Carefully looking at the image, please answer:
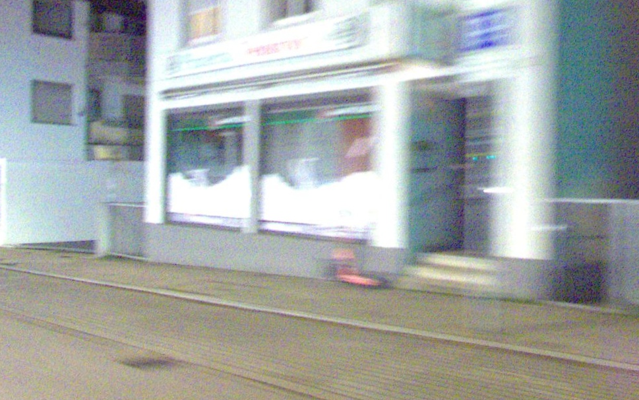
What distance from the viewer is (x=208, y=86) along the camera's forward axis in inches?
560

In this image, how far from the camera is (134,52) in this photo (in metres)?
24.6

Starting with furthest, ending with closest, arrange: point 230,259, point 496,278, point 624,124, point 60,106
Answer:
point 60,106
point 230,259
point 624,124
point 496,278

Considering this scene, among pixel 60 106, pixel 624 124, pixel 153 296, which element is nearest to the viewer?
pixel 624 124

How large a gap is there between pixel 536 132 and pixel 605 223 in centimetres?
235

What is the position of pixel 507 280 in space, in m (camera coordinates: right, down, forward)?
(2.58, 1.08, 8.78)

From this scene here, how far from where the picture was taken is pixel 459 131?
11100mm

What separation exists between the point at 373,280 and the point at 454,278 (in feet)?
4.13

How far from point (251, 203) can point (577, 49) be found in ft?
22.7

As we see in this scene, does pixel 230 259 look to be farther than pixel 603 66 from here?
Yes

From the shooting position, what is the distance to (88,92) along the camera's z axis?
24.9 m

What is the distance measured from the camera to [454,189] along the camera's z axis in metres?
11.0

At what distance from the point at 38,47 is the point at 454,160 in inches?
690

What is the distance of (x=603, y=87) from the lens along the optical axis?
950 centimetres

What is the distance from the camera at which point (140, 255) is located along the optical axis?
1895 centimetres

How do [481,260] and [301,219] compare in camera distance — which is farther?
[301,219]

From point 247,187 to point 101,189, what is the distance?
45.2 feet

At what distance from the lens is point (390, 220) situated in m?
10.4

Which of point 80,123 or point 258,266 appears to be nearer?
point 258,266

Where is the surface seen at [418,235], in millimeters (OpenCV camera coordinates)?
(1599, 561, 10494)

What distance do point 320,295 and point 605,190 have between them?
468 centimetres

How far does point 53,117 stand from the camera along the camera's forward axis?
78.9ft

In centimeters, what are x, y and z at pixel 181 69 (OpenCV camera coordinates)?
(-292, -273, 1489)
